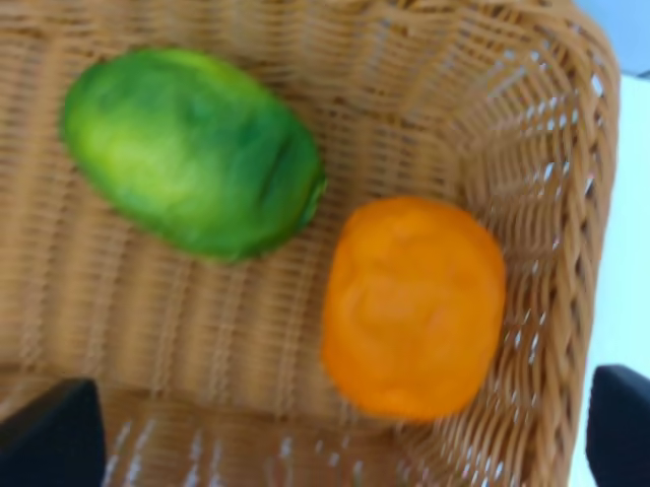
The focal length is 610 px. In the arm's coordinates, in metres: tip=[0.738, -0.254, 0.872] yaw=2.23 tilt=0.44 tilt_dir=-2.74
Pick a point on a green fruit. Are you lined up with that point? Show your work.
Green fruit: at (194, 153)
Going straight down, the gripper lands at: (297, 333)
Error right in the picture ≈ -0.036 m
Error up in the picture ≈ 0.062 m
Picture right, in the arm's axes = (cos(yaw), sin(yaw)) = (cos(2.23), sin(2.23)) = (-0.612, 0.790)
Picture up, in the arm's axes = (-sin(yaw), cos(yaw)) = (-0.790, -0.612)
Move = error right × picture right + error up × picture up = -0.036 × (-0.612, 0.790) + 0.062 × (-0.790, -0.612) = (-0.027, -0.066) m
Goal = tip + move = (0.738, -0.254) + (-0.027, -0.066) = (0.711, -0.320) m
Distance to move = √((-0.027)² + (-0.066)²) = 0.071 m
Lined up (within 0.02 m)? 0.071 ≥ 0.02, so no
